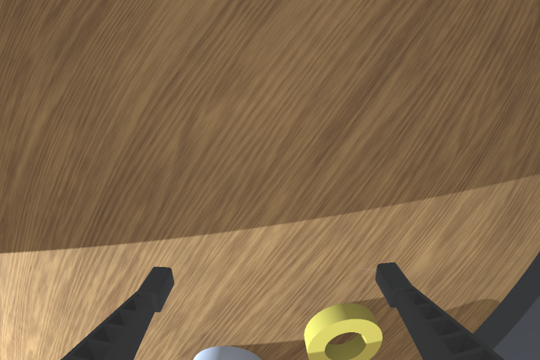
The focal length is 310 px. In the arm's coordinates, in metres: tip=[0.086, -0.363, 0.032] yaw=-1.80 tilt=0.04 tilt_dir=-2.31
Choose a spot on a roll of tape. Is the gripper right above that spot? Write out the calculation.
Roll of tape: at (340, 324)
Where the gripper would land: (269, 207)
Error right in the picture ~ 0.047 m
Error up in the picture ~ -0.082 m
Picture right, in the arm's axes = (cos(yaw), sin(yaw)) = (cos(-1.80), sin(-1.80)) = (-0.227, -0.974)
Picture up, in the arm's axes = (-sin(yaw), cos(yaw)) = (0.974, -0.227)
Move = error right * picture right + error up * picture up = 0.047 * (-0.227, -0.974) + (-0.082) * (0.974, -0.227) = (-0.091, -0.027) m
Target = tip + move = (0.086, -0.363) + (-0.091, -0.027) = (-0.005, -0.390) m
Length of the move = sqrt((-0.091)**2 + (-0.027)**2) = 0.095 m
Lined up (within 0.02 m)? 0.095 >= 0.02, so no
